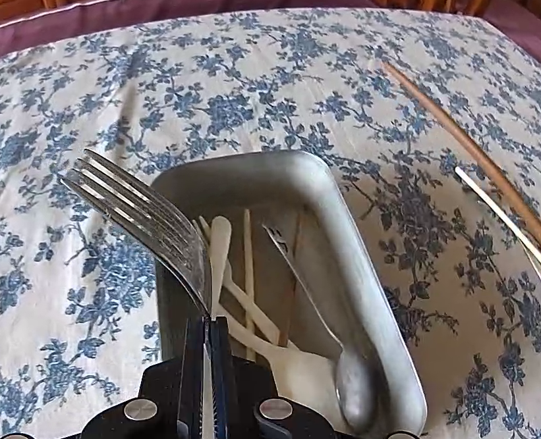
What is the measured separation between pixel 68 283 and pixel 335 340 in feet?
0.62

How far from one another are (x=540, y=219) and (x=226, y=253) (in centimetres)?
29.8

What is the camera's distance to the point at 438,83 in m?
0.47

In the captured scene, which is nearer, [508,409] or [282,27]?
[508,409]

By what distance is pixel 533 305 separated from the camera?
0.886ft

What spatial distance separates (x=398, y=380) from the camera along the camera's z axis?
198 mm

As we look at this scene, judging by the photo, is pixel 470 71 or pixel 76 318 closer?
pixel 76 318

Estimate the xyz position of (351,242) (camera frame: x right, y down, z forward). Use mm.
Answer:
(50, 14, 246)

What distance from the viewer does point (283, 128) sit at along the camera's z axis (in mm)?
388

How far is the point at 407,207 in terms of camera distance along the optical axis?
0.33m

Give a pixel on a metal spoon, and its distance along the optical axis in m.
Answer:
(355, 390), 0.207 m

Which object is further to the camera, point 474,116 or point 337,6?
point 337,6

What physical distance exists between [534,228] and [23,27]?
1201 millimetres

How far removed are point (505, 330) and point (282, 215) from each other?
193 millimetres

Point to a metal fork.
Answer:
(136,216)

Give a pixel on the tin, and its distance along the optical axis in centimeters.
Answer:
(379, 294), 21.4 centimeters

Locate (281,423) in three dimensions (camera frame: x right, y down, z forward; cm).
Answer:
(0.3, 4.1, 7.5)

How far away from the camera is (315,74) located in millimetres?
460

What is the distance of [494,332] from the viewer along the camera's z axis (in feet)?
0.84

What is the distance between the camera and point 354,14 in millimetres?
610
